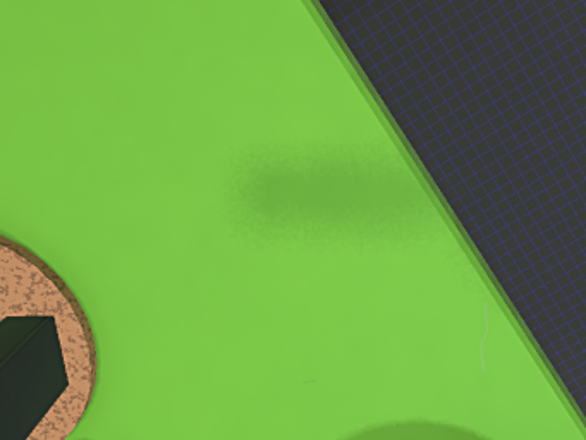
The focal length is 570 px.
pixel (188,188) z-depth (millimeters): 175
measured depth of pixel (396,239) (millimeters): 171
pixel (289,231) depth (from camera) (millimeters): 175
